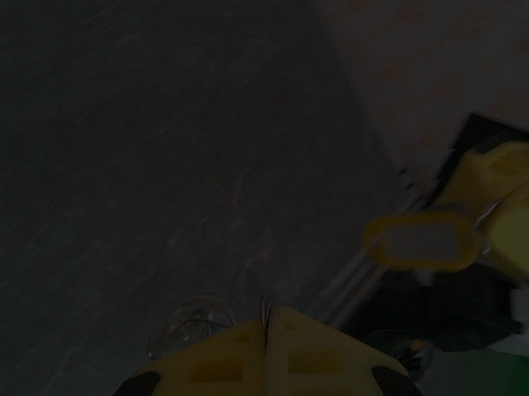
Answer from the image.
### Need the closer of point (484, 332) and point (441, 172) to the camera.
point (441, 172)

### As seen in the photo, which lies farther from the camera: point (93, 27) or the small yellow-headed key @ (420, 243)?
point (93, 27)

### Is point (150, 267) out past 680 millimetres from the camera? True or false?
False.

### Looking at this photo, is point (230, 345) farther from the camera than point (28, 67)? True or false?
False.

